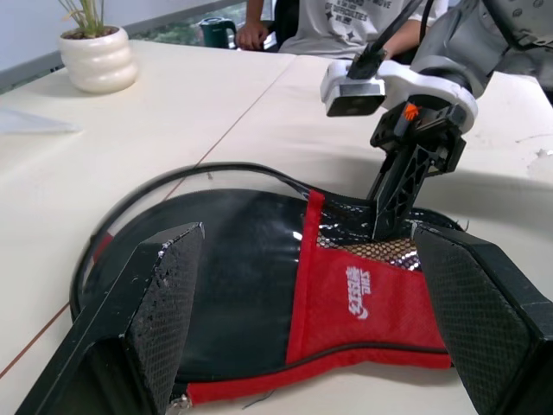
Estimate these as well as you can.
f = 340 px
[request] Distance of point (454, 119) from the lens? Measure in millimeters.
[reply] about 226 millimetres
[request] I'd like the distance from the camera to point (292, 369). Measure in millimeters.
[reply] about 185 millimetres
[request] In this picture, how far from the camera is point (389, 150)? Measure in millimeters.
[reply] about 265 millimetres
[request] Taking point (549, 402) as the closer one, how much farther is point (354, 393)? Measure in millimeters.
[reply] about 134 millimetres
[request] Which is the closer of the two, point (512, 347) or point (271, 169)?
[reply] point (512, 347)
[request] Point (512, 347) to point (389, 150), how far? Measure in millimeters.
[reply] about 221 millimetres
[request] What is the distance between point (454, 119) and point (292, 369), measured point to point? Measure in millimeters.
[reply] about 189 millimetres
